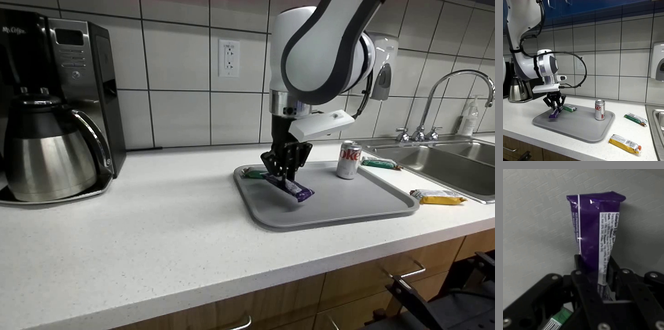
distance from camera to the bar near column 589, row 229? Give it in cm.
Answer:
13.8 cm
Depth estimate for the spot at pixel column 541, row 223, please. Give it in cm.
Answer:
18.8 cm
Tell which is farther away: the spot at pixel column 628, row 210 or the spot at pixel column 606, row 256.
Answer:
the spot at pixel column 628, row 210
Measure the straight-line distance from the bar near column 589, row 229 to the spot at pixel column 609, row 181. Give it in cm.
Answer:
6.7 cm
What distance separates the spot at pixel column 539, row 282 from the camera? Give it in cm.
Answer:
11.1 cm
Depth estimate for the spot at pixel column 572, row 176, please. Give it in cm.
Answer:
16.9 cm
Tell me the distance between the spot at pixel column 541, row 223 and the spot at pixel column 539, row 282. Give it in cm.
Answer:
9.6 cm
